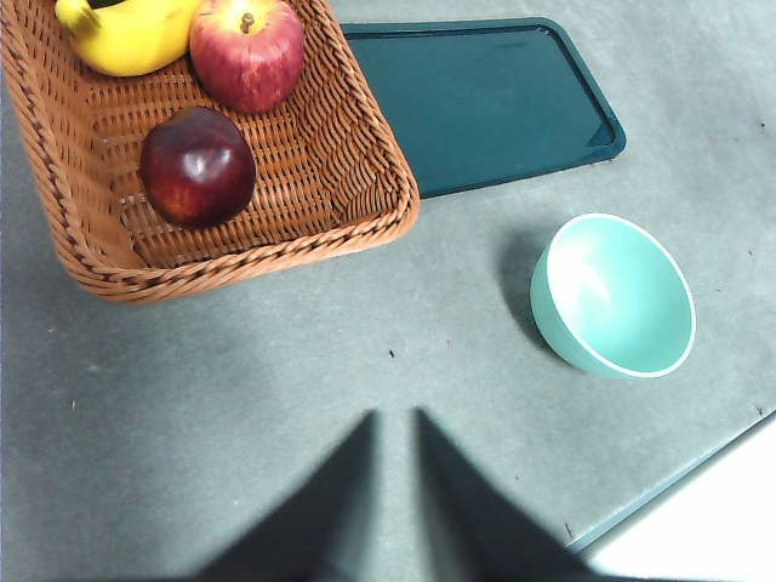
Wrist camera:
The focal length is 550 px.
The distance separating the wicker basket @ x=335, y=193 from the fingertips is 275 millimetres.
If you compare the red apple @ x=246, y=43 and the pale green bowl @ x=612, y=308, the one nearest the gripper jaws is the red apple.
I can touch the banana @ x=130, y=36 with my fingertips by moving 153 millimetres to the left, 97 millimetres up and 240 millimetres forward.
